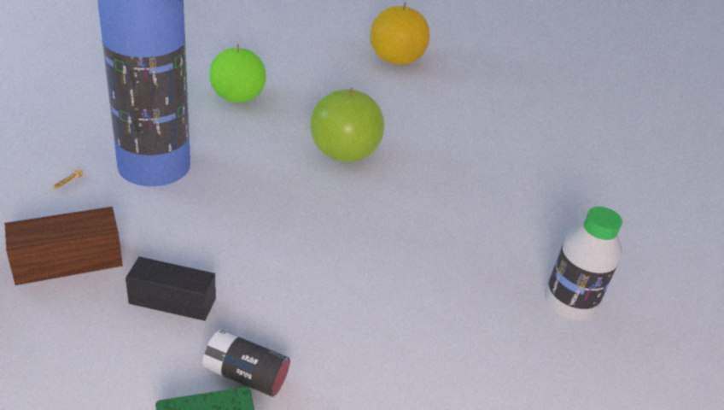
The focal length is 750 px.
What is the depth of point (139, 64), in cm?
68.6
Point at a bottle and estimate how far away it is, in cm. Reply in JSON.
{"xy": [585, 265], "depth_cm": 65.5}
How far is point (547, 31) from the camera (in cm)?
117.4
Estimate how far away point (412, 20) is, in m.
0.987
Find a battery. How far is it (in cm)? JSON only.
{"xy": [246, 362], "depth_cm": 57.9}
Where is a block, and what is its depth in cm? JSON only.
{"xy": [62, 245], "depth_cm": 64.5}
